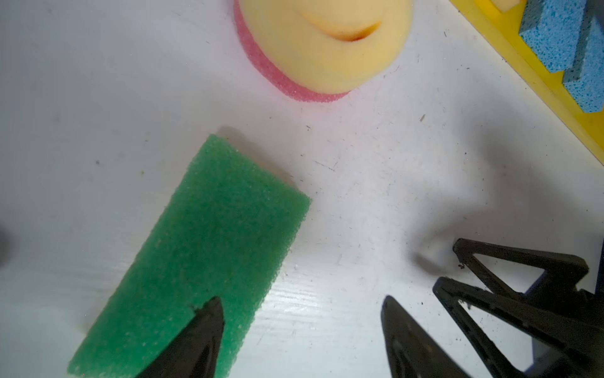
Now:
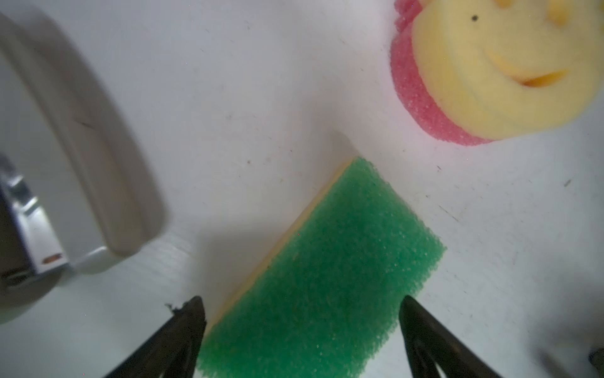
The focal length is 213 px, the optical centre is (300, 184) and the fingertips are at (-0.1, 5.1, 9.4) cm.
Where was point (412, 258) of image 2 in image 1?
[282, 215]
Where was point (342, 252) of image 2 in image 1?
[210, 227]
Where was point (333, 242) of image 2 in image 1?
[199, 220]
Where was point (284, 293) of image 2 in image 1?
[156, 279]
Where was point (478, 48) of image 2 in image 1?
[293, 10]
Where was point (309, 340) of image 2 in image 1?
[195, 311]
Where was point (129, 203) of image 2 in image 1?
out of view
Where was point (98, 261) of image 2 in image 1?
out of view
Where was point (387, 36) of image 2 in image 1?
[228, 3]
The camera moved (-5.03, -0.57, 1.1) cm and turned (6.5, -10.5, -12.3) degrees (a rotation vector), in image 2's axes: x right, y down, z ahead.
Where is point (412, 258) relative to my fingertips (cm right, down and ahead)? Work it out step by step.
In image 1: (282, 215)
Lens distortion: small
Corrected for the turn = (282, 215) rotated by (-6.5, 10.5, 12.3) degrees = (312, 240)
Parallax in x = 312 - 412 = -100 px
Pixels from centre = 312 - 300 = 12 px
Depth = (focal length * move right - pixels from centre * move ahead) / parallax = (213 * (-5.03) - 12 * 1.1) / (-100) = (-1071.39 - 13.2) / (-100) = -1084.59 / (-100) = 10.8 cm
Right of the camera: about 5.7 cm
Down from the camera: about 3.5 cm
Offset = (right, down, depth) - fingertips = (5.7, 3.5, 10.8) - (-0.1, 5.1, 9.4) = (5.8, -1.6, 1.4) cm
Between the fingers? no
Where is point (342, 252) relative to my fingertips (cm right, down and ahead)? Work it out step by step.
In image 1: (210, 227)
Lens distortion: small
Corrected for the turn = (210, 227) rotated by (-6.5, 10.5, 12.3) degrees = (242, 234)
Parallax in x = 242 - 342 = -100 px
Pixels from centre = 242 - 300 = -58 px
Depth = (focal length * move right - pixels from centre * move ahead) / parallax = (213 * (-5.03) - (-58) * 1.1) / (-100) = (-1071.39 - (-63.8)) / (-100) = -1007.59 / (-100) = 10.1 cm
Right of the camera: about 2.0 cm
Down from the camera: about 3.0 cm
Offset = (right, down, depth) - fingertips = (2.0, 3.0, 10.1) - (-0.1, 5.1, 9.4) = (2.1, -2.1, 0.7) cm
Between the fingers? no
